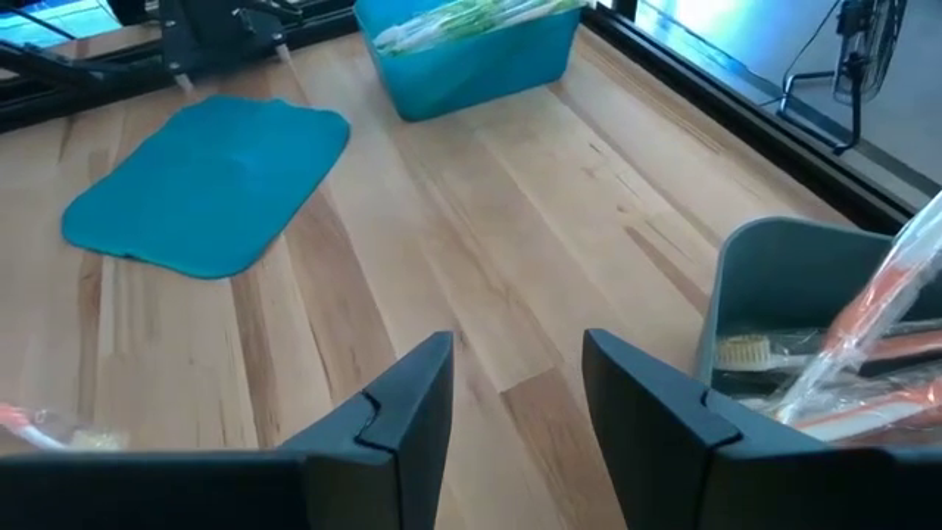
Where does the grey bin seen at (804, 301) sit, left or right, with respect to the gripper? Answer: The grey bin seen at (804, 301)? right.
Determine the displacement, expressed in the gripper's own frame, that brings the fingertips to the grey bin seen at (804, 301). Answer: You'd move 16.1 cm right, 5.1 cm down and 13.4 cm forward.
